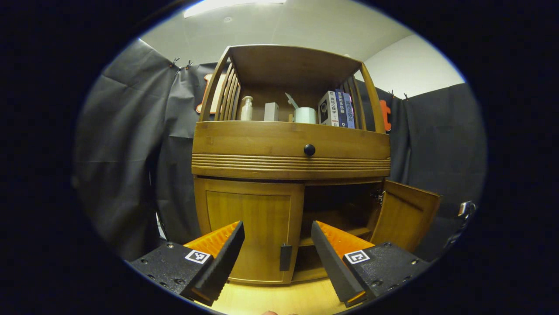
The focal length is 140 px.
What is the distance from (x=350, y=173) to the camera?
28.7 cm

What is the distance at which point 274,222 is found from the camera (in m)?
0.323

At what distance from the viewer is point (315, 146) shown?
28.5cm

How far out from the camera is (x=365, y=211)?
14.63 inches

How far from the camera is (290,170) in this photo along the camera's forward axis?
282 millimetres

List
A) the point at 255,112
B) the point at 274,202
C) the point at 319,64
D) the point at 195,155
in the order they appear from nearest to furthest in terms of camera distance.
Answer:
the point at 195,155 < the point at 274,202 < the point at 319,64 < the point at 255,112

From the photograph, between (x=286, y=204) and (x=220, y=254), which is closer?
(x=220, y=254)

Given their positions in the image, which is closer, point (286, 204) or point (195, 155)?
point (195, 155)

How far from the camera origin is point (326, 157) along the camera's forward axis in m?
0.286

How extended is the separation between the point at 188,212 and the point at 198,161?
22.72 inches

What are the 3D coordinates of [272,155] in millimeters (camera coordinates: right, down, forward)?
(-14, -8, 281)

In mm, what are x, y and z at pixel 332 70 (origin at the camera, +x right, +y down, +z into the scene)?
(245, -460, 481)

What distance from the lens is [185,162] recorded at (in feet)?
1.997

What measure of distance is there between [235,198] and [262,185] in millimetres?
78

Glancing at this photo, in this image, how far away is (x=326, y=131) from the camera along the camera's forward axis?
0.937 ft

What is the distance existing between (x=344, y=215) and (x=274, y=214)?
1.152 ft

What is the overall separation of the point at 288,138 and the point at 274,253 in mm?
366

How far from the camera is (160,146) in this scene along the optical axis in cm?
50.9

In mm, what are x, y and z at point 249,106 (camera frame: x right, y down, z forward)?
(-124, -250, 536)

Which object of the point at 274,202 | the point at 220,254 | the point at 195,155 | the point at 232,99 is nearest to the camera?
the point at 220,254

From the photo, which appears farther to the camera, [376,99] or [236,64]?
[236,64]

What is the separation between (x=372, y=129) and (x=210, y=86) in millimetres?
893

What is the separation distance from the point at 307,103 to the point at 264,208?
624mm
